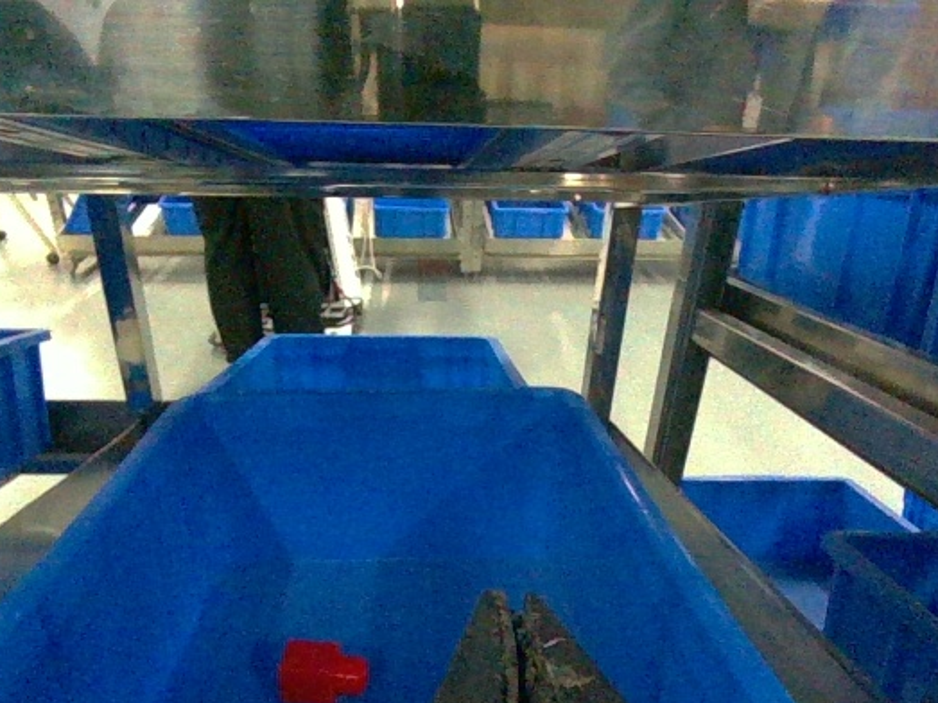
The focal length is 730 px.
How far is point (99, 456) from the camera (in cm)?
85.7
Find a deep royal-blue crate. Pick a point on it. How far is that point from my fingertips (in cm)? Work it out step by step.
Where the fingertips would meet: pixel (505, 613), depth ~ 10.1 cm
Deep royal-blue crate: pixel (286, 363), depth ~ 101.0 cm
Forward = object depth - fingertip depth = 101.0 - 10.1 = 90.9 cm
Right of the fingertips ~ -22.5 cm
Down from the fingertips ~ -14.3 cm
Distance = sqrt(forward**2 + right**2 + down**2) = sqrt(90.9**2 + (-22.5)**2 + (-14.3)**2) = 94.7 cm
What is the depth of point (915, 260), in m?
0.65
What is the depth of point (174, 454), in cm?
52.4
